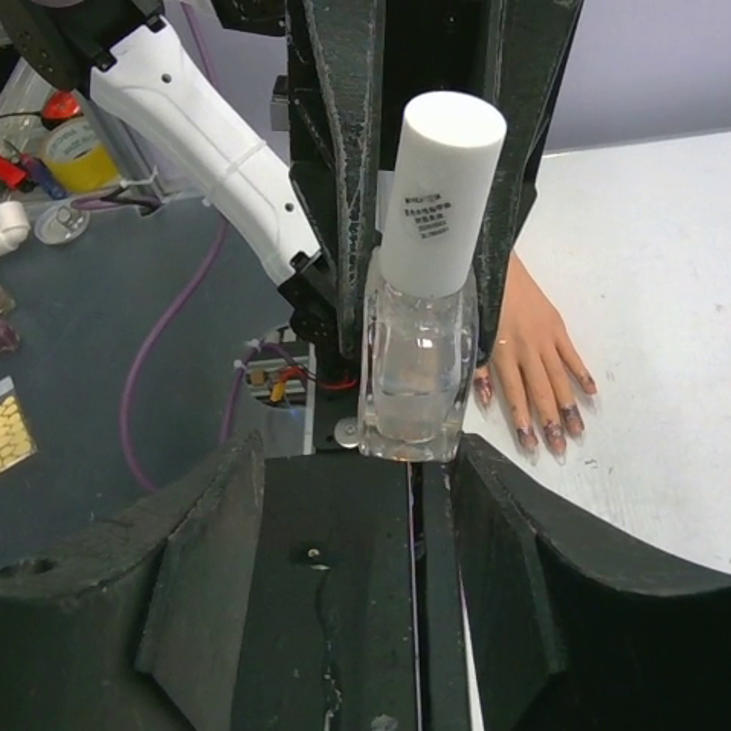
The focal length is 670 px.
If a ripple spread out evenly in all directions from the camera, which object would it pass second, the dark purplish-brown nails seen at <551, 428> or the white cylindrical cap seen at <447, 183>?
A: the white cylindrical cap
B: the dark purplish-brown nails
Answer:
B
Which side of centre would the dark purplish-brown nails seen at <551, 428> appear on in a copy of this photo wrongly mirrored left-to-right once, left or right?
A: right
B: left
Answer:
B
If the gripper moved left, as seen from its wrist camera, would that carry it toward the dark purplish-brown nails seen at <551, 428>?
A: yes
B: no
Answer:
B
